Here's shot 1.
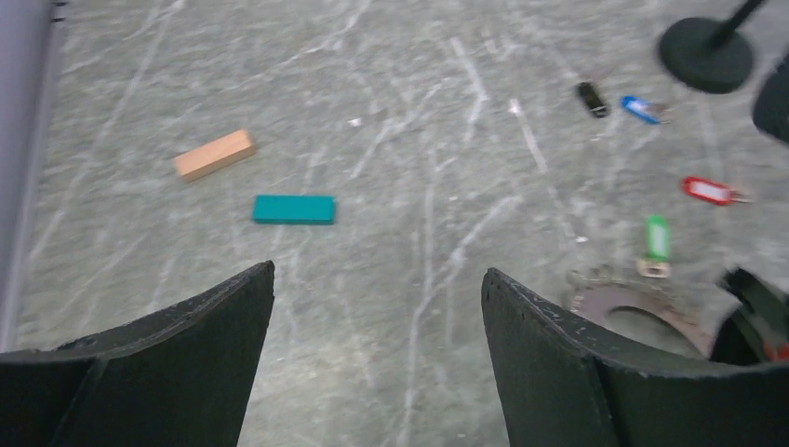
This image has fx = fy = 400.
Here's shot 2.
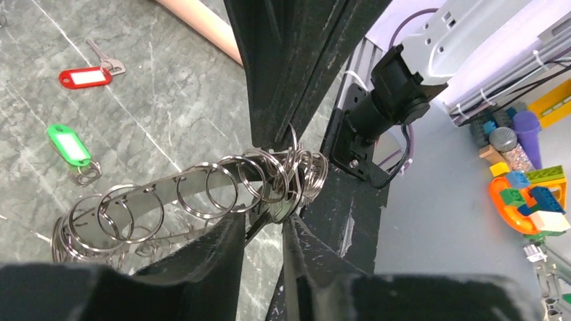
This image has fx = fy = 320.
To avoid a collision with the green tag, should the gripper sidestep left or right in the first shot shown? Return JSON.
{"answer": "left"}

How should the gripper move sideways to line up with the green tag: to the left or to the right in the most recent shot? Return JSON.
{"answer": "left"}

